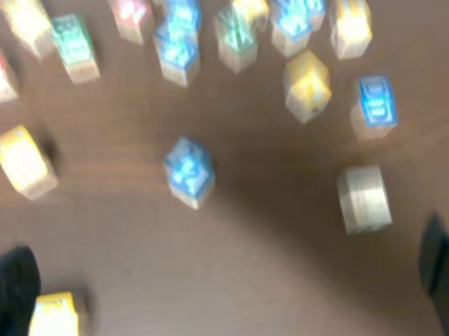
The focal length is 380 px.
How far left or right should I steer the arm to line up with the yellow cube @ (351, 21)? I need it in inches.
5.2 in right.
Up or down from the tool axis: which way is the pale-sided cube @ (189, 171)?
Down.
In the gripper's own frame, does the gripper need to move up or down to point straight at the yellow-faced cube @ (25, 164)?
Down.
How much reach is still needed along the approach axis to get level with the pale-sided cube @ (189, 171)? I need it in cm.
21.0 cm.
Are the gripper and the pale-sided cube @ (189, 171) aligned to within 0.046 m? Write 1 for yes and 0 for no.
0
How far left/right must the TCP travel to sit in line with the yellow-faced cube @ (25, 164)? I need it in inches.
6.7 in left.
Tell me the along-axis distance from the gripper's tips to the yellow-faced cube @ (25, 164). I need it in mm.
210 mm.
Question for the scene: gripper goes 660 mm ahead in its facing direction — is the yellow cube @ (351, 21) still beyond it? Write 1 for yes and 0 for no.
0
